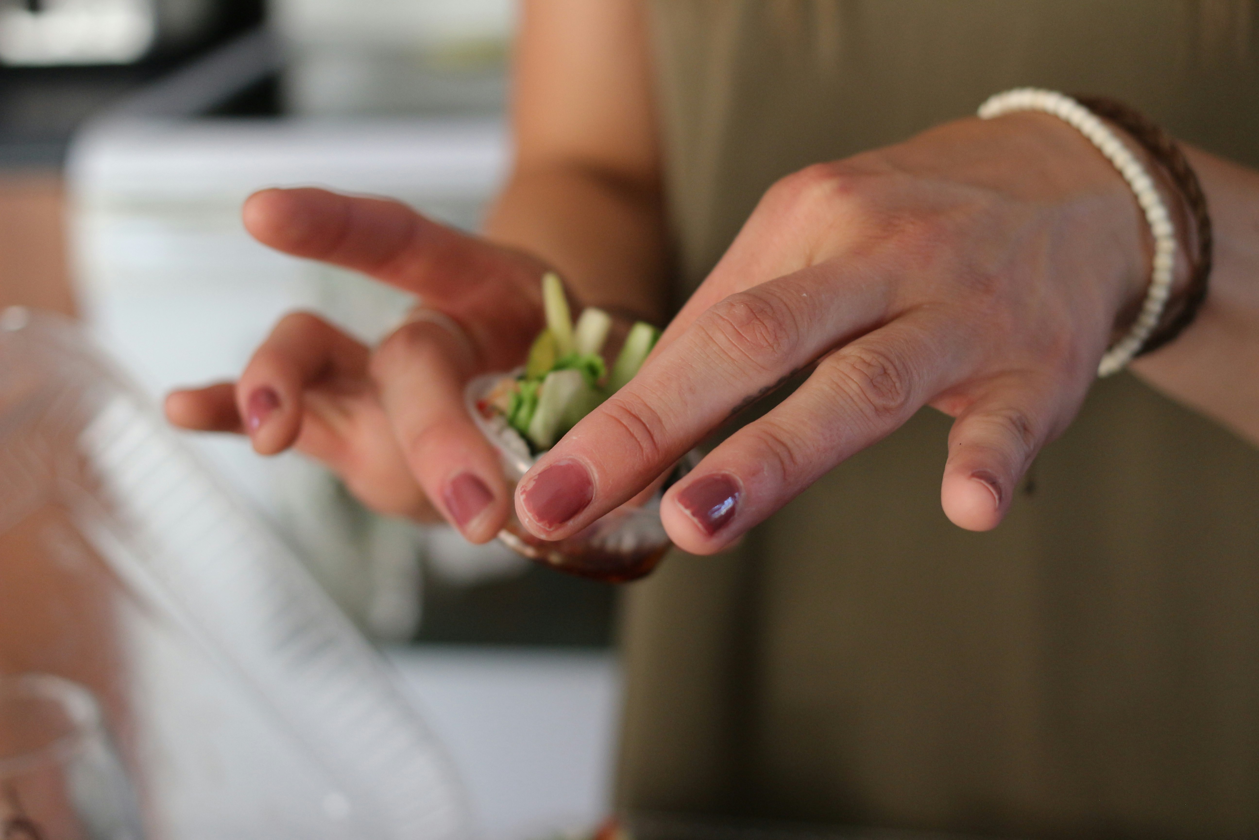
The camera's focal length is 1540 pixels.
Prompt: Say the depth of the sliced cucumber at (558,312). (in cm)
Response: About 36.1 cm

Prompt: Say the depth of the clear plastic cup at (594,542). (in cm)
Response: About 31.9 cm

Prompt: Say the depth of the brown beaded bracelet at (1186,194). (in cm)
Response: About 32.5 cm

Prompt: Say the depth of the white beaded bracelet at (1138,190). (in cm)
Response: About 31.9 cm

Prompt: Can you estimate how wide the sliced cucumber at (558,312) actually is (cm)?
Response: About 0.5 cm

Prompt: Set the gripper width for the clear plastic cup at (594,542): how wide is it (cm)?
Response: About 5.5 cm

